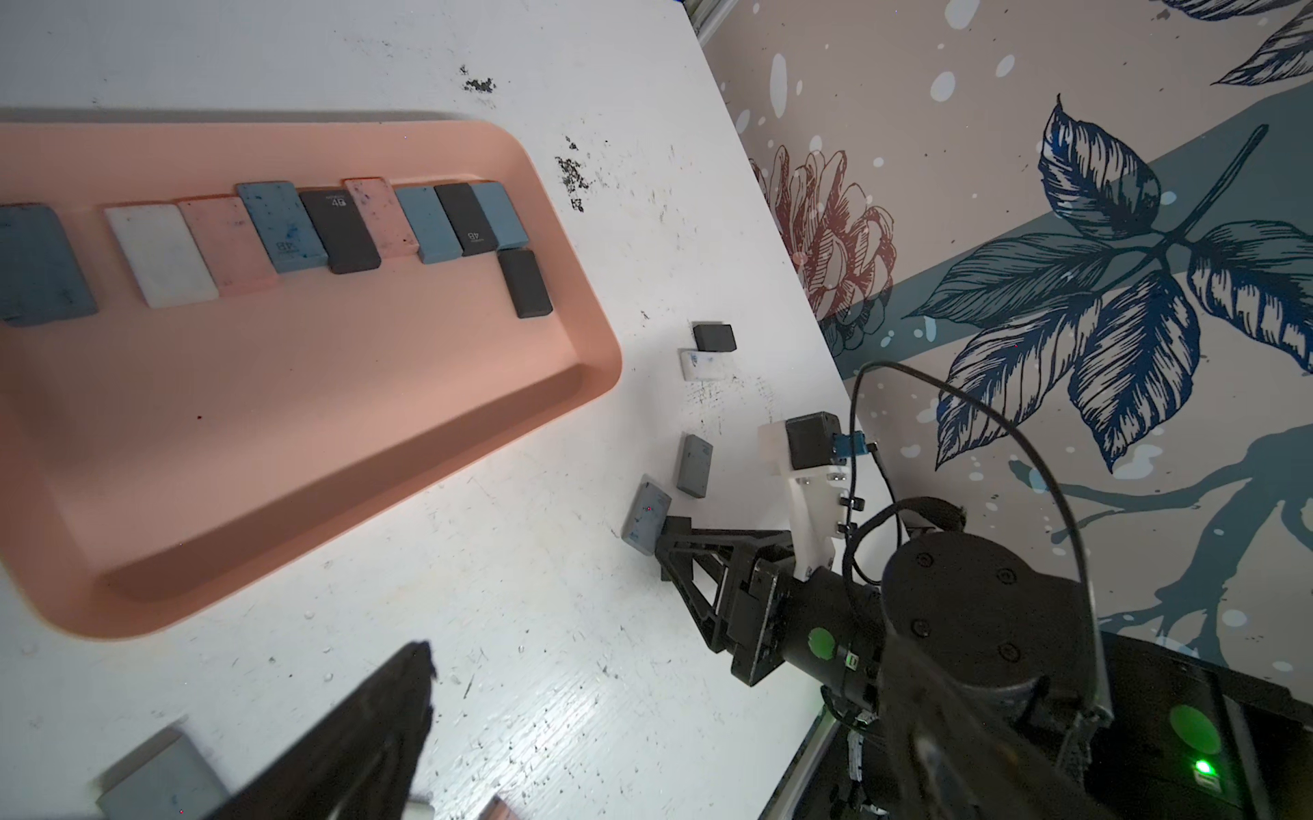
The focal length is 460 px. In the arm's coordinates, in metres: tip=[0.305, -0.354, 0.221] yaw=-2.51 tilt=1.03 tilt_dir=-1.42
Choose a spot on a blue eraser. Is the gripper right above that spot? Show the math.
Blue eraser: pixel (271, 200)
Going straight down, the gripper lands at: (420, 626)
Error right in the image ≈ -0.112 m
Error up in the image ≈ 0.194 m
Image right, in the arm's axes = (cos(yaw), sin(yaw)) = (cos(-2.51), sin(-2.51)) = (-0.807, -0.590)
Image up, in the arm's axes = (-sin(yaw), cos(yaw)) = (0.590, -0.807)
Move = error right * image right + error up * image up = -0.112 * (-0.807, -0.590) + 0.194 * (0.590, -0.807) = (0.205, -0.090) m
New position = tip + move = (0.305, -0.354) + (0.205, -0.090) = (0.510, -0.444) m
Distance to move = sqrt(0.205^2 + (-0.090)^2) = 0.224 m
Lined up (within 0.02 m)? 0.224 >= 0.02, so no
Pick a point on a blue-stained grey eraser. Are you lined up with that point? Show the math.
Blue-stained grey eraser: pixel (440, 246)
Going straight down, the gripper lands at: (420, 626)
Error right in the image ≈ -0.030 m (measured in the arm's xy plane; from this camera angle, the point appears right of the landing spot)
Error up in the image ≈ 0.206 m
Image right, in the arm's axes = (cos(yaw), sin(yaw)) = (cos(-2.51), sin(-2.51)) = (-0.807, -0.590)
Image up, in the arm's axes = (-sin(yaw), cos(yaw)) = (0.590, -0.807)
Move = error right * image right + error up * image up = -0.030 * (-0.807, -0.590) + 0.206 * (0.590, -0.807) = (0.146, -0.149) m
New position = tip + move = (0.305, -0.354) + (0.146, -0.149) = (0.451, -0.503) m
Distance to move = sqrt(0.146^2 + (-0.149)^2) = 0.209 m
Lined up (within 0.02 m)? 0.209 >= 0.02, so no
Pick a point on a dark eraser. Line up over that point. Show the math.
Dark eraser: pixel (330, 206)
Going straight down, the gripper lands at: (420, 626)
Error right in the image ≈ -0.087 m
Error up in the image ≈ 0.204 m
Image right, in the arm's axes = (cos(yaw), sin(yaw)) = (cos(-2.51), sin(-2.51)) = (-0.807, -0.590)
Image up, in the arm's axes = (-sin(yaw), cos(yaw)) = (0.590, -0.807)
Move = error right * image right + error up * image up = -0.087 * (-0.807, -0.590) + 0.204 * (0.590, -0.807) = (0.191, -0.113) m
New position = tip + move = (0.305, -0.354) + (0.191, -0.113) = (0.496, -0.467) m
Distance to move = sqrt(0.191^2 + (-0.113)^2) = 0.222 m
Lined up to begin with (within 0.02 m)? 0.222 >= 0.02, so no
